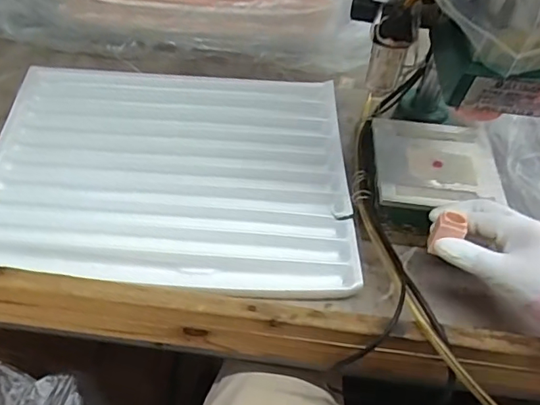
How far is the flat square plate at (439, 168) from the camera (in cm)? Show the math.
Endpoints: (374, 162), (495, 163)
Physical size ≈ 12.6 cm
Size in pixels = √((495 - 374)² + (163 - 162)²) = 121 px
Focal length ≈ 500 px
Distance = focal length · physical size / size in pixels = 500 · 12.6 / 121 = 52.1 cm
